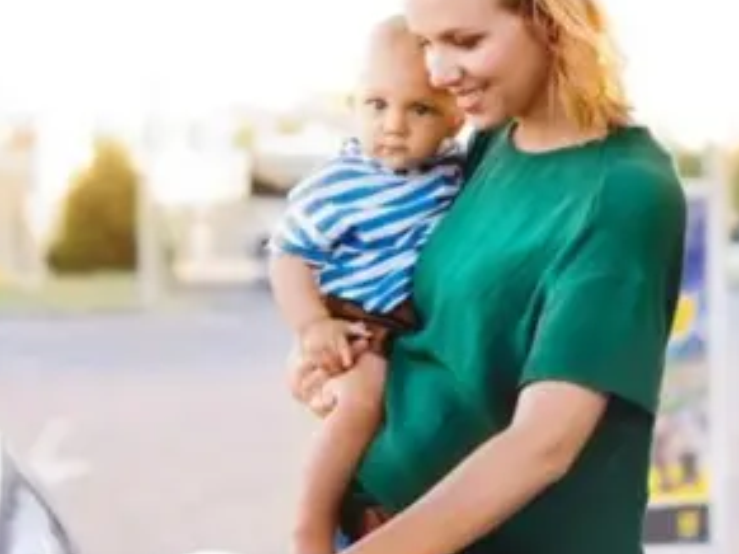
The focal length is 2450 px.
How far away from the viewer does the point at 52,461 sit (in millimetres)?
14624

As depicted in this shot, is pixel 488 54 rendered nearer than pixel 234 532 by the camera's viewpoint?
Yes

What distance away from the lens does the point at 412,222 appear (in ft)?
8.00

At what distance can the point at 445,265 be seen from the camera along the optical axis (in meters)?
2.23

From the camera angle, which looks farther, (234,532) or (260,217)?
(260,217)

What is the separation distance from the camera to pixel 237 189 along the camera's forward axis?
2525cm

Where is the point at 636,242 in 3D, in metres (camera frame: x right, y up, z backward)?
(0.22, 0.03, -2.02)

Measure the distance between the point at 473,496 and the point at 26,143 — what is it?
24.2m

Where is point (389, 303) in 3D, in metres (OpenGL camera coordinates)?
(0.02, -0.03, -2.41)

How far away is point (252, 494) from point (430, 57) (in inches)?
433

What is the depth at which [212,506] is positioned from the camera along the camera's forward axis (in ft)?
40.7

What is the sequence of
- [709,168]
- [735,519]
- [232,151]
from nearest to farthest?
[709,168] < [735,519] < [232,151]

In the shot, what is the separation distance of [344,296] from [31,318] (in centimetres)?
2396

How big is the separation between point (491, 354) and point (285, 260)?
22.2 inches

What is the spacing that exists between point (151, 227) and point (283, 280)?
79.7ft

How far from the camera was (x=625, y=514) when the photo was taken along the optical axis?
7.14 feet

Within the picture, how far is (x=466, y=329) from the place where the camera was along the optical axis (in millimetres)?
2134

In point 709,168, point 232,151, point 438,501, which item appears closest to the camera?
point 438,501

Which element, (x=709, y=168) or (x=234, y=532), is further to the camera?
(x=234, y=532)

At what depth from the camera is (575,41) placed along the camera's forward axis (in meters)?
2.11

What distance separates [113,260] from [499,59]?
2528 cm

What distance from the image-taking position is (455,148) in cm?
250

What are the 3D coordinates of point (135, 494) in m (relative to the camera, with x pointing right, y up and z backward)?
(-1.24, -1.15, -12.99)
